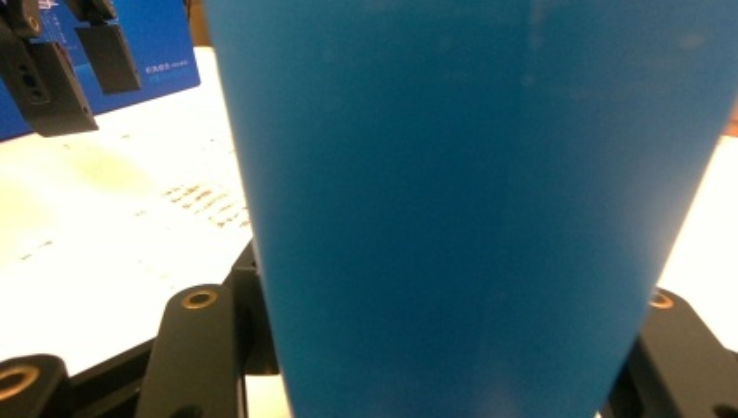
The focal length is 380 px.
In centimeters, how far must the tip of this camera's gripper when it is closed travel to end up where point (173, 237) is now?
17.1

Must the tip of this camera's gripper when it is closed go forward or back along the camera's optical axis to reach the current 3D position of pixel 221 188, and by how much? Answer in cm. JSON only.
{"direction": "forward", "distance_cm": 16.0}

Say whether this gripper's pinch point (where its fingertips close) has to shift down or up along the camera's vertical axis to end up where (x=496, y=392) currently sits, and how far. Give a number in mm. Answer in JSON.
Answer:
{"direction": "down", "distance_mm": 23}

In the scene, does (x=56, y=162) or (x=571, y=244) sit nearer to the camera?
(x=571, y=244)

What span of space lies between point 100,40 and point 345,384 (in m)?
0.275

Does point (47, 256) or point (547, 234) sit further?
point (47, 256)

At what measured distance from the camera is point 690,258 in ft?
0.707

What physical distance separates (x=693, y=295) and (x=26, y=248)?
368 mm

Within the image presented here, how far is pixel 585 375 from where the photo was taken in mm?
61

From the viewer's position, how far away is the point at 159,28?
421mm

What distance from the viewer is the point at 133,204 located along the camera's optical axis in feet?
0.845

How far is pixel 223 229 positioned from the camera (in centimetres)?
23.5

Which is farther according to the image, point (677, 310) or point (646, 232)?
point (677, 310)

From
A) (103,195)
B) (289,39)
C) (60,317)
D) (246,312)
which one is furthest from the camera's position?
(103,195)

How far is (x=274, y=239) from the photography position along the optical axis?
0.170ft

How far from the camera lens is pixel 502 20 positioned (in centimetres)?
3.4

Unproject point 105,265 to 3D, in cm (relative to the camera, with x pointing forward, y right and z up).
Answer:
(20.8, -14.6, -3.2)

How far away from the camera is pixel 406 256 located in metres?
0.048

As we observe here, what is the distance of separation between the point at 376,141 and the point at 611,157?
26 mm

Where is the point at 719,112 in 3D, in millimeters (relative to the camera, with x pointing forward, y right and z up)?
(40, 37, 10)

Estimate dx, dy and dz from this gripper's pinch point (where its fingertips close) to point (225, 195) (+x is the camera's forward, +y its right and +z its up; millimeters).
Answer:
(153, -109, 15)

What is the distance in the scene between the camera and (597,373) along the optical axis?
0.061m

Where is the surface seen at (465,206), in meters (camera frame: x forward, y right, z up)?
(0.044, 0.011, 0.000)

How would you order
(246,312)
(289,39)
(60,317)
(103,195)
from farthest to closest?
(103,195) > (60,317) > (246,312) > (289,39)

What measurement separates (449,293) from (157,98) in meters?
0.488

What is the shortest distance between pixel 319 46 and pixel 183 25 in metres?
0.500
